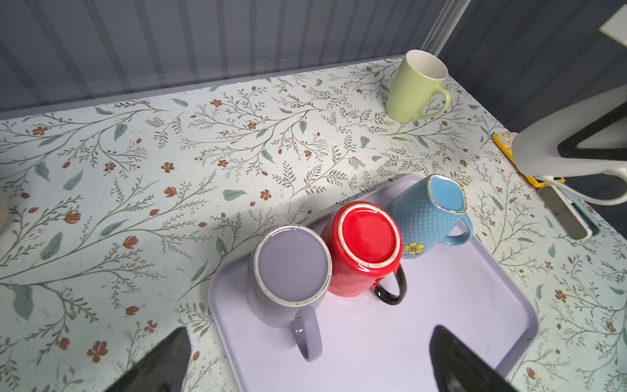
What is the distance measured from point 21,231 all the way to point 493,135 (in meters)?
0.813

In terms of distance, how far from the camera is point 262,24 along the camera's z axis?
0.451 m

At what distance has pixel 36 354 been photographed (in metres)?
0.218

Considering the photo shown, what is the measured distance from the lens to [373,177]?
42.1 centimetres

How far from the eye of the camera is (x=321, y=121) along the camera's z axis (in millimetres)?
462

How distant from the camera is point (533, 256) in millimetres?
408

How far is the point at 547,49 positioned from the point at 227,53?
66.3cm

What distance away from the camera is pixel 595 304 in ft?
1.264

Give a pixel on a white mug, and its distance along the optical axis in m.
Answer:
(537, 147), 0.305 m

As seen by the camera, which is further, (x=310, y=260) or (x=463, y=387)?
(x=310, y=260)

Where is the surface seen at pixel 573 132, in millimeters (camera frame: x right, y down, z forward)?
(285, -65, 273)

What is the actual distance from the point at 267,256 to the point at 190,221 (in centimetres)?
15.0

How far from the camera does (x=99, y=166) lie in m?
0.322

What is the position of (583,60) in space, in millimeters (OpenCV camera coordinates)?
(531, -249, 492)

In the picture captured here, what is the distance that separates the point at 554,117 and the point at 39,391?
1.936 ft

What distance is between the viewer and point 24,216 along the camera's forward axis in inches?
10.75

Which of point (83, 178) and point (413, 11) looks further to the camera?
point (413, 11)

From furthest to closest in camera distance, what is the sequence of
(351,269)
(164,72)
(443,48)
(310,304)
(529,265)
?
(443,48) → (164,72) → (529,265) → (351,269) → (310,304)
